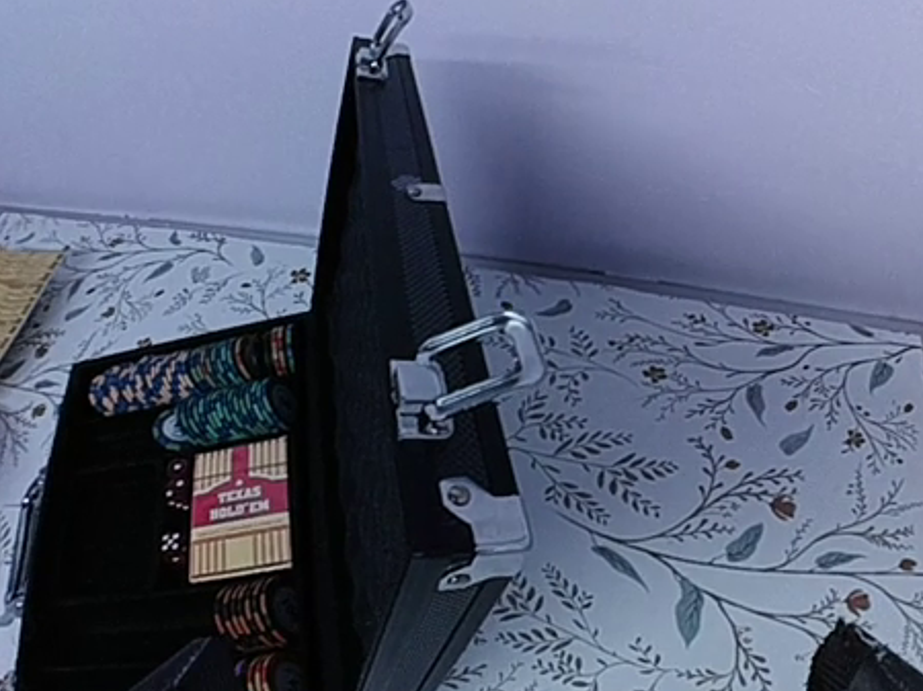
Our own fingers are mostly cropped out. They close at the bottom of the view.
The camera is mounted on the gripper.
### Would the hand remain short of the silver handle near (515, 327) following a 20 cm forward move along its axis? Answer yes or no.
No.

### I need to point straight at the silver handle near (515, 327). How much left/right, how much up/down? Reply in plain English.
The alignment correction needed for the silver handle near (515, 327) in the end effector's frame is 0.1 cm left and 1.1 cm up.

